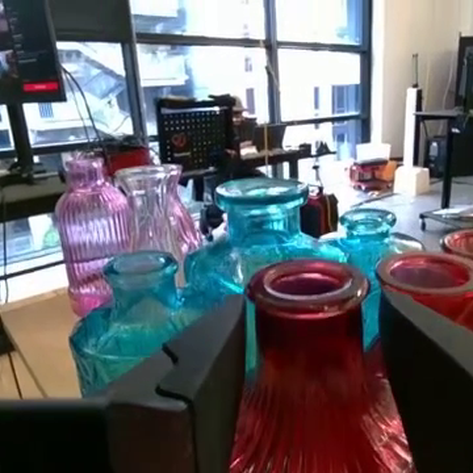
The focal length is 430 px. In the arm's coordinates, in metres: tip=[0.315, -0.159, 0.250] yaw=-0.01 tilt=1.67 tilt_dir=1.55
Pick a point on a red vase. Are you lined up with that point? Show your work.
Red vase: pixel (319, 426)
Spot straight below the gripper: (315, 310)
Offset right in the picture ≈ -0.002 m
Offset up in the picture ≈ -0.018 m
Picture right, in the arm's axes = (cos(yaw), sin(yaw)) = (cos(-0.01), sin(-0.01)) = (1.000, -0.010)
Picture up, in the arm's axes = (-sin(yaw), cos(yaw)) = (0.010, 1.000)
Move = offset right * picture right + offset up * picture up = -0.002 * (1.000, -0.010) + (-0.018) * (0.010, 1.000) = (-0.002, -0.018) m
Goal = tip + move = (0.315, -0.159) + (-0.002, -0.018) = (0.313, -0.177) m
Length of the move = sqrt((-0.002)^2 + (-0.018)^2) = 0.018 m
Lined up (within 0.02 m)? 0.018 < 0.02, so yes
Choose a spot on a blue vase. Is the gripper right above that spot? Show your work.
Blue vase: pixel (126, 329)
Spot straight below the gripper: (315, 310)
Offset right in the picture ≈ -0.070 m
Offset up in the picture ≈ 0.051 m, after correcting for the viewing angle (in raw pixels, the point is below the landing spot)
Picture right, in the arm's axes = (cos(yaw), sin(yaw)) = (cos(-0.01), sin(-0.01)) = (1.000, -0.010)
Picture up, in the arm's axes = (-sin(yaw), cos(yaw)) = (0.010, 1.000)
Move = offset right * picture right + offset up * picture up = -0.070 * (1.000, -0.010) + 0.051 * (0.010, 1.000) = (-0.069, 0.052) m
Goal = tip + move = (0.315, -0.159) + (-0.069, 0.052) = (0.246, -0.107) m
Length of the move = sqrt((-0.069)^2 + 0.052^2) = 0.086 m
Lined up (within 0.02 m)? 0.086 >= 0.02, so no
